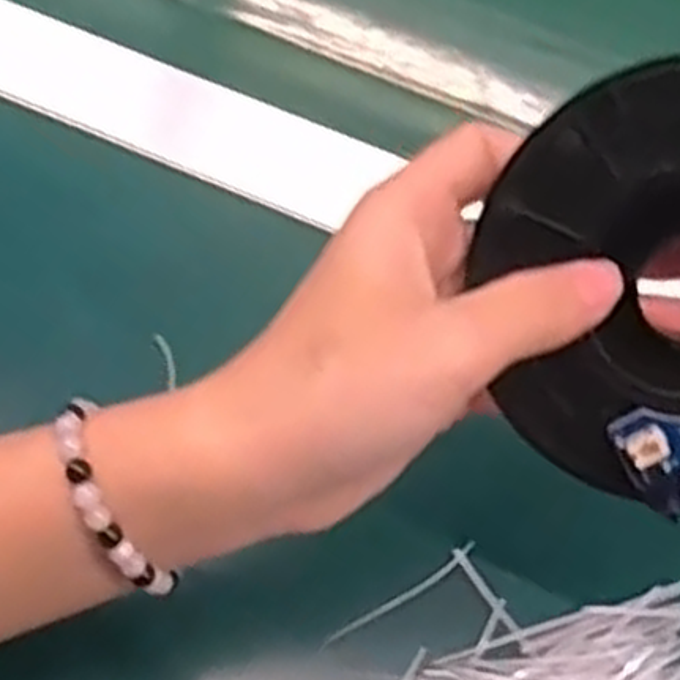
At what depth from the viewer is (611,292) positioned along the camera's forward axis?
273 millimetres

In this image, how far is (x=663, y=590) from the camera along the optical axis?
1.118ft

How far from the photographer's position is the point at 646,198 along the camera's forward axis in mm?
274

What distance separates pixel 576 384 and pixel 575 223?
40 mm

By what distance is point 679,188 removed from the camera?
274mm

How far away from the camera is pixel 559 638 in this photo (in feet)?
1.08

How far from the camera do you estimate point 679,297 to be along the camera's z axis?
0.964 ft

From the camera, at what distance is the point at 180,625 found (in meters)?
0.35

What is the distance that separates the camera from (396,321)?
25.3 centimetres

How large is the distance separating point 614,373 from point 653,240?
0.03 meters

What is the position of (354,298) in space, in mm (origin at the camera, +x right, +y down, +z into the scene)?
(3, -9, 258)

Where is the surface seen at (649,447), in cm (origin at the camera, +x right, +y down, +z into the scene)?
(7.2, 2.5, 27.1)

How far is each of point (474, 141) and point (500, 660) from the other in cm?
14.4

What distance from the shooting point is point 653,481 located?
0.28 meters

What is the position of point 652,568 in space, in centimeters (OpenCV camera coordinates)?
(9.3, 6.9, 34.5)
